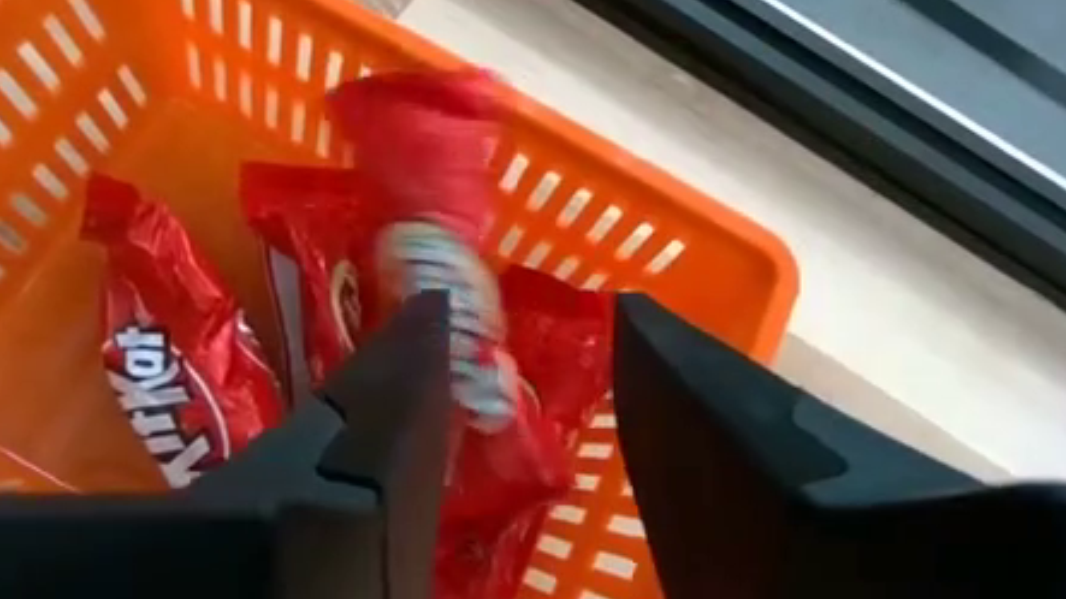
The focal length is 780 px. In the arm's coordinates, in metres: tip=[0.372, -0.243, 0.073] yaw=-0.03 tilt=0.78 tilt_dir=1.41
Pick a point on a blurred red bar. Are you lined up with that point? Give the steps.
Blurred red bar: at (434, 258)
Where the gripper would land if lowered straight down: (508, 382)
Error right in the image: about -0.015 m
Error up in the image: about 0.022 m
Image right, in the arm's axes = (cos(yaw), sin(yaw)) = (cos(-0.03), sin(-0.03)) = (1.000, -0.030)
Image up, in the arm's axes = (-sin(yaw), cos(yaw)) = (0.030, 1.000)
Move = error right * image right + error up * image up = -0.015 * (1.000, -0.030) + 0.022 * (0.030, 1.000) = (-0.014, 0.022) m
Goal = tip + move = (0.372, -0.243) + (-0.014, 0.022) = (0.358, -0.221) m
Length of the move = sqrt((-0.014)^2 + 0.022^2) = 0.026 m
Lined up (within 0.02 m)? 0.026 >= 0.02, so no
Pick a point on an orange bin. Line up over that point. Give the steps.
Orange bin: at (1, 184)
Where the gripper would land if lowered straight down: (508, 382)
Error right in the image: about -0.099 m
Error up in the image: about 0.038 m
Image right, in the arm's axes = (cos(yaw), sin(yaw)) = (cos(-0.03), sin(-0.03)) = (1.000, -0.030)
Image up, in the arm's axes = (-sin(yaw), cos(yaw)) = (0.030, 1.000)
Move = error right * image right + error up * image up = -0.099 * (1.000, -0.030) + 0.038 * (0.030, 1.000) = (-0.098, 0.041) m
Goal = tip + move = (0.372, -0.243) + (-0.098, 0.041) = (0.274, -0.202) m
Length of the move = sqrt((-0.098)^2 + 0.041^2) = 0.106 m
Lined up to begin with (within 0.02 m)? 0.106 >= 0.02, so no
